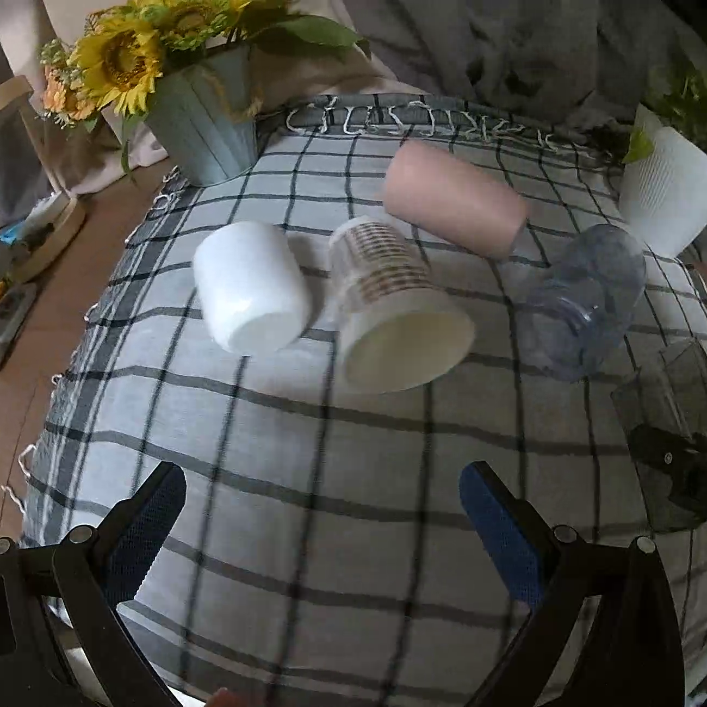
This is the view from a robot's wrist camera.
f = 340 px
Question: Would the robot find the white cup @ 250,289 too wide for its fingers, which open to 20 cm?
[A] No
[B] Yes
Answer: [A] No

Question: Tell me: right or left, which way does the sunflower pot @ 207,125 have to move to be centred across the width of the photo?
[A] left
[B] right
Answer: [B] right

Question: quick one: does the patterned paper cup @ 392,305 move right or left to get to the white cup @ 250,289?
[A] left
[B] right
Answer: [A] left

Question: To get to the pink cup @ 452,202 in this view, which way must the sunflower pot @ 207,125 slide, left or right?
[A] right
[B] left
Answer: [A] right

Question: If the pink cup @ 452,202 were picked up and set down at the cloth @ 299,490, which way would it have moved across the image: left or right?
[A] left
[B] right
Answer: [A] left

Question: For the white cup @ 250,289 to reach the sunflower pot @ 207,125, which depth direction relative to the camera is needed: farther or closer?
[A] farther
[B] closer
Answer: [A] farther

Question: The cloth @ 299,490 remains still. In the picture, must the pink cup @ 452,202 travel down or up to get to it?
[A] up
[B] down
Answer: [B] down

